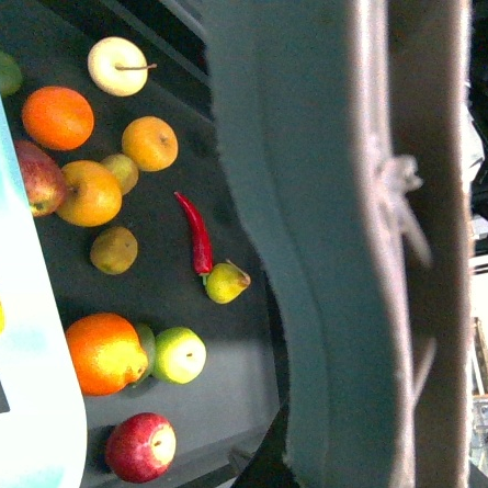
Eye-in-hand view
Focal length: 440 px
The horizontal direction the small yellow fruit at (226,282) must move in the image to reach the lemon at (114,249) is left.
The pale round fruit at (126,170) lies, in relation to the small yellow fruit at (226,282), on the left side of it in the image.
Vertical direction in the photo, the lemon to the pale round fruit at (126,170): up.
